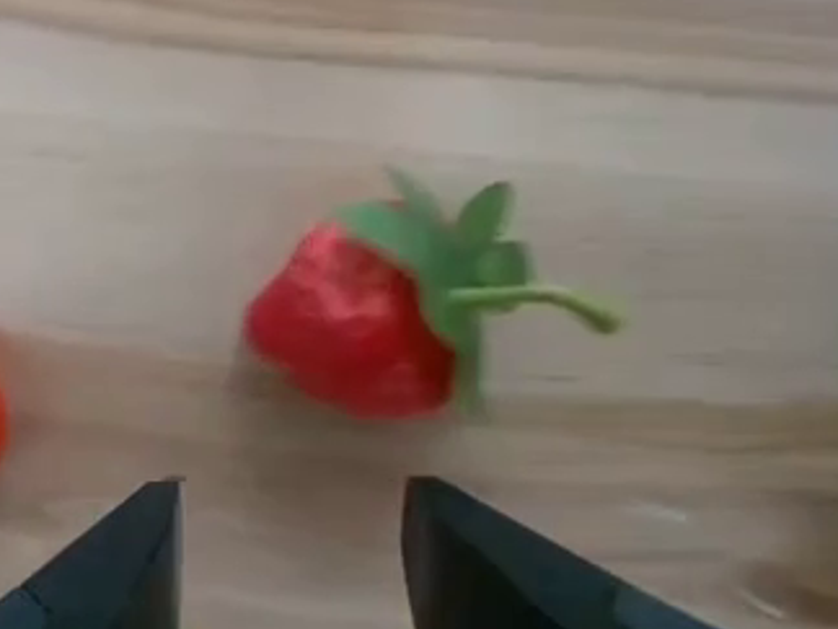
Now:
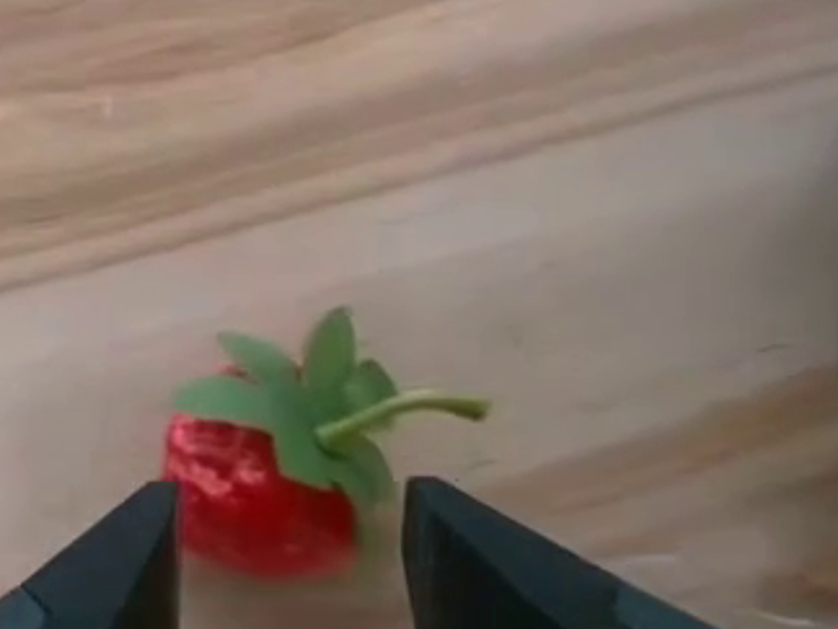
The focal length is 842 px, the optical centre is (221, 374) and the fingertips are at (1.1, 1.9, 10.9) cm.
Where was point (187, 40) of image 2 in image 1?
out of view
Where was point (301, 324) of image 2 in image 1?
[464, 186]
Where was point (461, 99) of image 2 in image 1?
[695, 15]
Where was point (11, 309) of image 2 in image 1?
[178, 67]
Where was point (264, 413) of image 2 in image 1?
[421, 256]
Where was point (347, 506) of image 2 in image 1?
[452, 370]
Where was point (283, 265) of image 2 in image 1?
[465, 120]
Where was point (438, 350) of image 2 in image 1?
[575, 255]
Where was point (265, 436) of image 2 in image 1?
[406, 278]
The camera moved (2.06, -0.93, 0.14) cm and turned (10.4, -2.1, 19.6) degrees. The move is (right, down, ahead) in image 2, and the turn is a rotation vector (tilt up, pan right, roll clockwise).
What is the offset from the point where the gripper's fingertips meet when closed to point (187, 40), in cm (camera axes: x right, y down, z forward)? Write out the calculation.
In image 1: out of view, so can't triangulate
Depth by eye ≈ 13.4 cm
Right of the camera = (x - centre x) × depth / focal length = (187 - 221) × 13.4 / 842 = -0.5 cm
Down from the camera = (y - centre y) × depth / focal length = (40 - 374) × 13.4 / 842 = -5.3 cm
Offset = (right, down, depth) - fingertips = (-0.5, -5.3, 13.4) - (1.1, 1.9, 10.9) = (-1.6, -7.2, 2.5) cm
Between the fingers? no
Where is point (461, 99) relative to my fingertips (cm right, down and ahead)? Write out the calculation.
In image 1: (695, 15)
Lens distortion: small
Corrected for the turn = (695, 15) rotated by (-10.4, 2.1, -19.6) degrees = (584, 45)
Shift in x = 584 - 461 = 123 px
Pixels from centre = 584 - 221 = 363 px
Depth = (focal length × move right - pixels from centre × move ahead) / shift = (842 × 2.06 - 363 × 0.14) / 123 = (1734.52 - 50.82) / 123 = 1683.7 / 123 = 13.7 cm
Right of the camera = (x - centre x) × depth / focal length = (461 - 221) × 13.7 / 842 = 3.9 cm
Down from the camera = (y - centre y) × depth / focal length = (99 - 374) × 13.7 / 842 = -4.5 cm
Offset = (right, down, depth) - fingertips = (3.9, -4.5, 13.7) - (1.1, 1.9, 10.9) = (2.8, -6.4, 2.8) cm
Between the fingers? no
